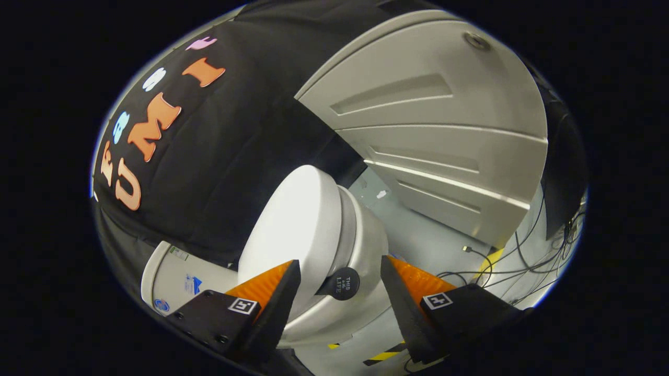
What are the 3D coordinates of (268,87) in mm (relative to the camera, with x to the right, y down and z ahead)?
(-320, -555, 577)

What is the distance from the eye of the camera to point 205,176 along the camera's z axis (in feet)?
1.98

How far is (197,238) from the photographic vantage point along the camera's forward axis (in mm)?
674

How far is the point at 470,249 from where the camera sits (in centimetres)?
32.7

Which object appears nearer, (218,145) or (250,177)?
(218,145)

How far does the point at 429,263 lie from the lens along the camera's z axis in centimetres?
40.0

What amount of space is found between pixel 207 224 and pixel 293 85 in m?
0.91

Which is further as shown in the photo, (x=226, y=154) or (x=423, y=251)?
(x=226, y=154)

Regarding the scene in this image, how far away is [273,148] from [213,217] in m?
0.52

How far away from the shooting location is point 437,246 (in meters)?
0.41

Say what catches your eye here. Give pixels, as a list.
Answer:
- toilet lid [292, 224]

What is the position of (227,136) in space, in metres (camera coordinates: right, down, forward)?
(-0.492, -0.297, 0.591)

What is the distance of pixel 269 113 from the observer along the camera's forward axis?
645 millimetres

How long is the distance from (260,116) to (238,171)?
12.08 inches

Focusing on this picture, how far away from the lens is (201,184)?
60.6 centimetres

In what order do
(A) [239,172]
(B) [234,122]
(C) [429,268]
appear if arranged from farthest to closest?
(A) [239,172] → (B) [234,122] → (C) [429,268]

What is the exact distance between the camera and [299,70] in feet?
1.95

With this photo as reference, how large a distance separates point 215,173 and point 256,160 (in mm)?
213
